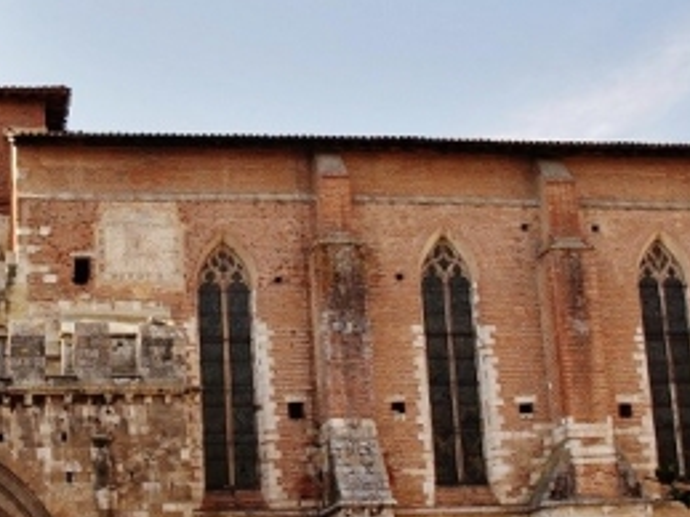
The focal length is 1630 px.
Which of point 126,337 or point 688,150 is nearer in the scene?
point 126,337

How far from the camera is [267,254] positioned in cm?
2954

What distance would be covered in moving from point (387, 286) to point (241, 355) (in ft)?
10.0

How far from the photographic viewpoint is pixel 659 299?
104 feet

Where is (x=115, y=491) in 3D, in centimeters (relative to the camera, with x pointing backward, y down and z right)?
(-2238, 322, -316)

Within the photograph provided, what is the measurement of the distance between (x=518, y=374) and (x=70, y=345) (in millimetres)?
10104

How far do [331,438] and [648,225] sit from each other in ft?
26.3

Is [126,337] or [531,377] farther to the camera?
[531,377]

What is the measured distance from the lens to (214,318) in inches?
1147

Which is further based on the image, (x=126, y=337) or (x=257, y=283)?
(x=257, y=283)

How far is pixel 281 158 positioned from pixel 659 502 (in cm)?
914

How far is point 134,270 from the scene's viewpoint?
2869 cm

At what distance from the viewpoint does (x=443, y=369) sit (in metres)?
30.0

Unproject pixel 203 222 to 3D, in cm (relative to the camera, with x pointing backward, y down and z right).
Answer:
(-2940, -65, -255)

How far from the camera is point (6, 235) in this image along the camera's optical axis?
3040cm

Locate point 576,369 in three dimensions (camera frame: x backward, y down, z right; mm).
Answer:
(-29896, 1986, 4128)

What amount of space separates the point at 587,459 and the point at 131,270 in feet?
28.6

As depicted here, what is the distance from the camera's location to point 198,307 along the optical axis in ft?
95.3

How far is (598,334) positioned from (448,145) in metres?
4.42

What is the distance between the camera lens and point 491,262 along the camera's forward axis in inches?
1212

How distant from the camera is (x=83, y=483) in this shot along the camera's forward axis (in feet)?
73.5
